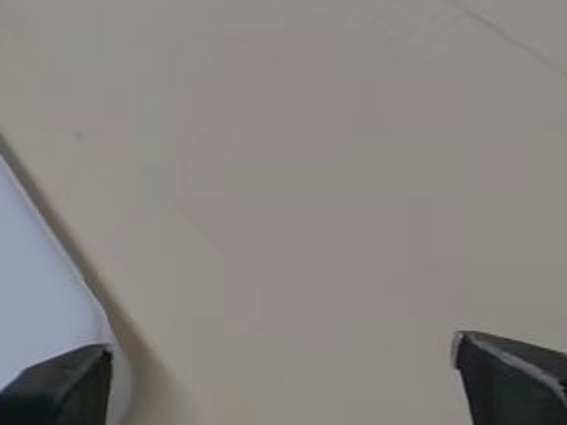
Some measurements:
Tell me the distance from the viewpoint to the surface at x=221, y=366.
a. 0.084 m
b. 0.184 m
b. 0.184 m

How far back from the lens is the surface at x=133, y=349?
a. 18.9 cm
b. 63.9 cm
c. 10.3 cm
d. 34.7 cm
a. 18.9 cm

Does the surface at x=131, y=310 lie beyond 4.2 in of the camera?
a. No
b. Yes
b. Yes

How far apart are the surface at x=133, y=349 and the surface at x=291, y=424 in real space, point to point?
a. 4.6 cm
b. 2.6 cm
a. 4.6 cm

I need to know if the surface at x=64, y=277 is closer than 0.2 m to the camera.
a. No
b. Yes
b. Yes

